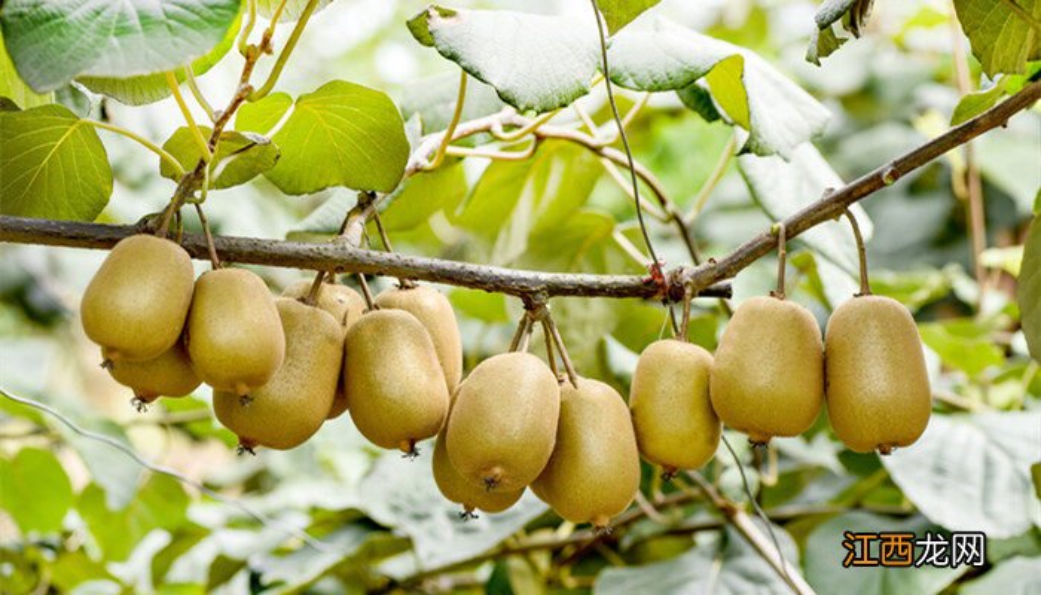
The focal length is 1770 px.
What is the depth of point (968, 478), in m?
1.011
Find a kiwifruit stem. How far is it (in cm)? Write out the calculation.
Position in the image: (860, 255)
Edge pixels: (848, 208), (867, 295)
Apparent span = √((867 - 848)² + (295 - 208)²) = 89 px
True span ≈ 3.9 cm
Depth = focal length × true span / apparent span = 1770 × 3.9 / 89 = 77.6 cm
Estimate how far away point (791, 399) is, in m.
0.733
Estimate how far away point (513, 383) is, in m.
0.726
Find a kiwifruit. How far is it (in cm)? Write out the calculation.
Position in the image: (876, 375)
Edge pixels: (866, 296), (885, 452)
Apparent span = √((885 - 866)² + (452 - 296)²) = 157 px
True span ≈ 6.6 cm
Depth = focal length × true span / apparent span = 1770 × 6.6 / 157 = 74.4 cm
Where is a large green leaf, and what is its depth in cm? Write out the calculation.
Position in the image: (724, 81)
Edge pixels: (614, 36), (823, 130)
Apparent span = √((823 - 614)² + (130 - 36)²) = 229 px
True span ≈ 10.9 cm
Depth = focal length × true span / apparent span = 1770 × 10.9 / 229 = 84.2 cm
